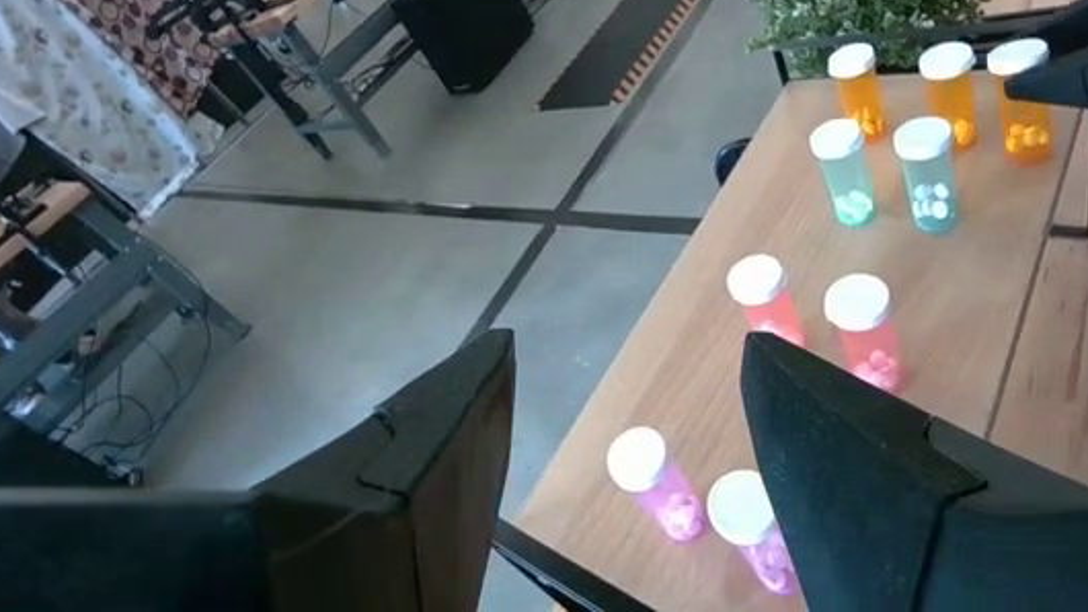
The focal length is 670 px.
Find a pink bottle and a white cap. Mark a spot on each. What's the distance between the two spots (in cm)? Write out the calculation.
Pink bottle: at (647, 477), depth ≈ 26.9 cm
White cap: at (737, 508), depth ≈ 24.5 cm
Gap in the image plane ≈ 3.1 cm
Depth gap = 26.9 - 24.5 = 2.4 cm
Total distance = sqrt(gap in the image plane^2 + depth gap^2) = sqrt(3.1^2 + 2.4^2) = 3.9 cm
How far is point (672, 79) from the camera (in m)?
2.724
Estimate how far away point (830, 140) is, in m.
0.365
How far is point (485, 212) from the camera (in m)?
2.639
